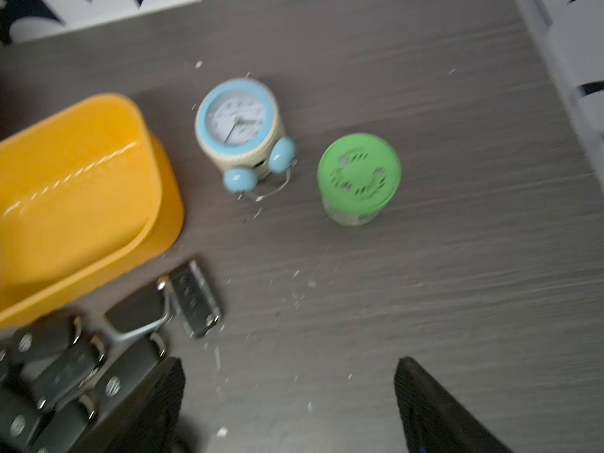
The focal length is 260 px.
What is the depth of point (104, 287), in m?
0.291
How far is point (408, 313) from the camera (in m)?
0.240
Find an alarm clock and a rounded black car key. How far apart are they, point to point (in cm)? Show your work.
Alarm clock: at (243, 140), depth ≈ 25.4 cm
Rounded black car key: at (13, 419), depth ≈ 25.1 cm
Offset in the image plane ≈ 33.0 cm
Depth offset = 25.4 - 25.1 = 0.3 cm
Straight-line distance = √(offset in the image plane² + depth offset²) = √(33.0² + 0.3²) = 33.0 cm
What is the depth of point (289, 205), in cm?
28.4
